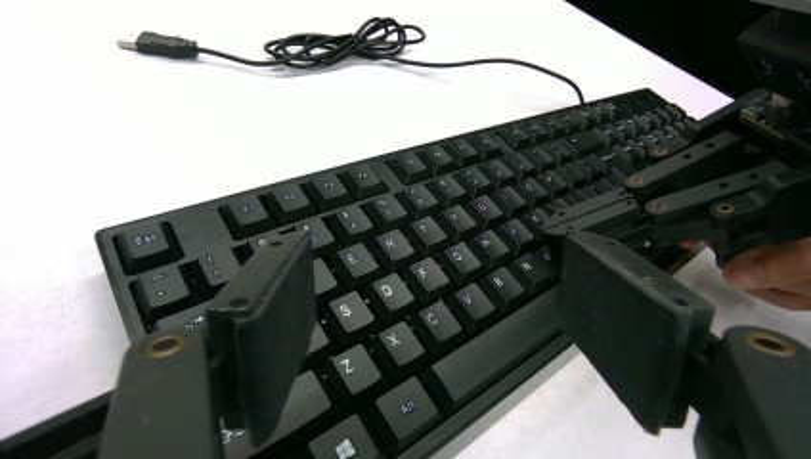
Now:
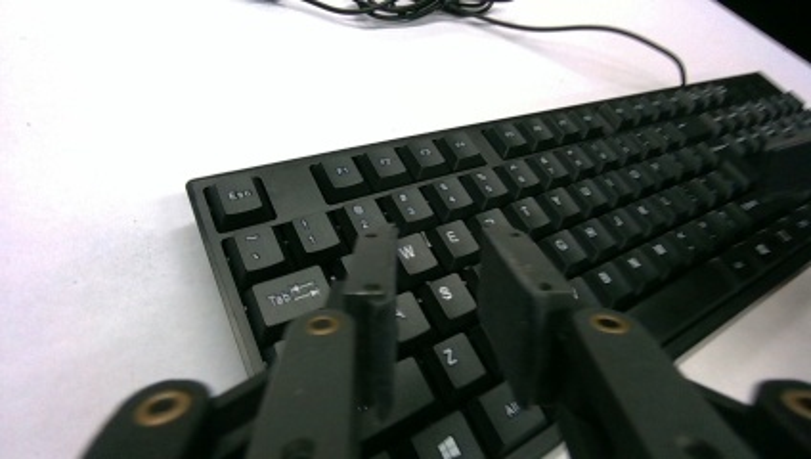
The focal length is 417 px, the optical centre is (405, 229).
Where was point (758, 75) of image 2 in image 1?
[648, 90]
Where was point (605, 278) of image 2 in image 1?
[499, 282]
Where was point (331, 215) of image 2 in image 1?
[237, 250]
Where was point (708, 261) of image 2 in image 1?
hidden
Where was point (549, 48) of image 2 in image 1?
[459, 81]
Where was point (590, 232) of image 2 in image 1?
[485, 242]
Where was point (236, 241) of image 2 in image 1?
[142, 282]
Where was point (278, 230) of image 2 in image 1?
[185, 268]
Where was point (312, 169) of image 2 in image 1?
[220, 210]
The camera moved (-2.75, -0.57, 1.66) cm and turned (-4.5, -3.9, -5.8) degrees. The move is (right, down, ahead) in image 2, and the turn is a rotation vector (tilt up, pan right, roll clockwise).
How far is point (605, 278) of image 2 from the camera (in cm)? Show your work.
Match in image 1: (499, 282)
Lens distortion: small
Corrected for the turn = (499, 282) rotated by (4.5, 3.9, 5.8) degrees = (524, 260)
Shift in x = 524 − 605 = -81 px
Pixels from centre = 524 − 405 = 119 px
Depth = (focal length × move right − pixels from centre × move ahead) ÷ shift = (417 × (-2.75) − 119 × 1.66) ÷ (-81) = (-1146.75 − 197.54) ÷ (-81) = -1344.29 ÷ (-81) = 16.6 cm
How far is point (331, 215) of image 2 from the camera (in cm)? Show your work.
Match in image 1: (237, 250)
Lens distortion: small
Corrected for the turn = (237, 250) rotated by (4.5, 3.9, 5.8) degrees = (269, 202)
Shift in x = 269 − 331 = -62 px
Pixels from centre = 269 − 405 = -136 px
Depth = (focal length × move right − pixels from centre × move ahead) ÷ shift = (417 × (-2.75) − (-136) × 1.66) ÷ (-62) = (-1146.75 − (-225.76)) ÷ (-62) = -920.99 ÷ (-62) = 14.9 cm
